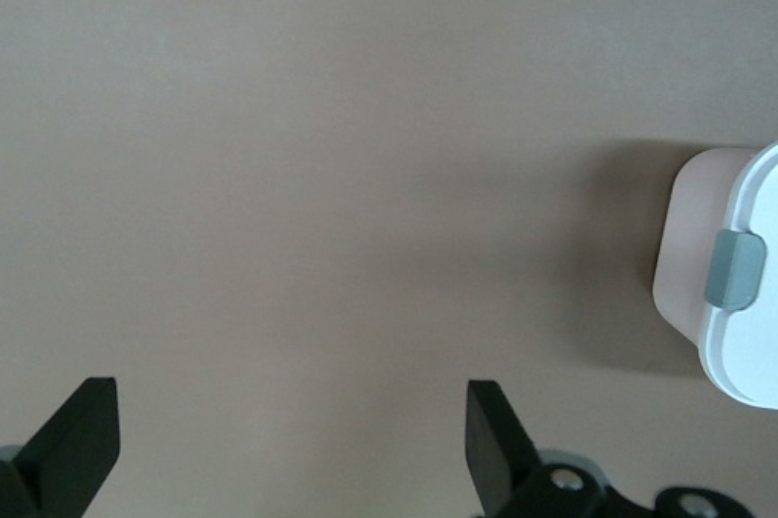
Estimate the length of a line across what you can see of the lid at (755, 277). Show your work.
Physical size ~ 21.4 cm
Edge pixels: (755, 156), (755, 405)
Size in the image = 405 - 156 = 249 px
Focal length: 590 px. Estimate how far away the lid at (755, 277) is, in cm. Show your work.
Depth = focal length * physical size / size in the image = 590 * 21.4 / 249 = 50.7 cm
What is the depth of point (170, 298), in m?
0.651
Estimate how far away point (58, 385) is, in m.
0.667
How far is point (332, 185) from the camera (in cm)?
63.2
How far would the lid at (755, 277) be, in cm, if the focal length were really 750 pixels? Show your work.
Depth = focal length * physical size / size in the image = 750 * 21.4 / 249 = 64.5 cm
